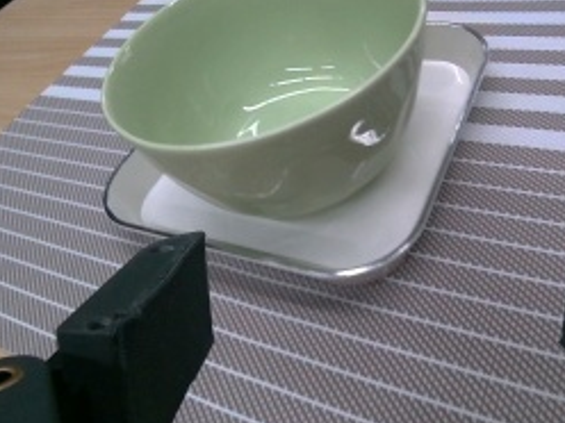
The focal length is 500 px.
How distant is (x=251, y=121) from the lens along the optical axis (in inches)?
10.08

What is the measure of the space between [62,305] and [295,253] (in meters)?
0.108

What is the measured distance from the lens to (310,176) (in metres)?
0.169

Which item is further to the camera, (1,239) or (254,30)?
(1,239)

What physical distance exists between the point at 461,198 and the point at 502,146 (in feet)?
0.108

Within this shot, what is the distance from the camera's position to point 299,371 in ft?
0.556

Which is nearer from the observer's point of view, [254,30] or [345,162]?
[345,162]

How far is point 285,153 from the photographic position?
0.508 feet

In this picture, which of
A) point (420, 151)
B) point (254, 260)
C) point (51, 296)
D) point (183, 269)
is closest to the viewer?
point (183, 269)

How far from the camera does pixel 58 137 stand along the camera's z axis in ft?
1.062

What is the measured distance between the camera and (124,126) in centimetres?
18.7

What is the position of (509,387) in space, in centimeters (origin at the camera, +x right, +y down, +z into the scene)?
(6.9, 5.4, 14.1)

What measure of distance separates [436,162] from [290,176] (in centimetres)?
7.3

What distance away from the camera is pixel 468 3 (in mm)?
276

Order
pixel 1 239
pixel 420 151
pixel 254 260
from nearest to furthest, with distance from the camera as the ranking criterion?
pixel 254 260 < pixel 420 151 < pixel 1 239

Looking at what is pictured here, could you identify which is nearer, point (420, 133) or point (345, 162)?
point (345, 162)

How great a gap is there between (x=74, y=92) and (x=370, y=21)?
0.739ft

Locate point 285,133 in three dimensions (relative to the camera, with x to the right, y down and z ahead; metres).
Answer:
(0.002, -0.023, 0.146)

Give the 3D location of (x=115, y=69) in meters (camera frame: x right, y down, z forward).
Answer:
(-0.064, -0.056, 0.206)

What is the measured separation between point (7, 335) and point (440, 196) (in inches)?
7.69

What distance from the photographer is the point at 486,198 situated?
18.7cm

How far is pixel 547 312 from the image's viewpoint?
5.94 inches

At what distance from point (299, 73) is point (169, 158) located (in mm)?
113
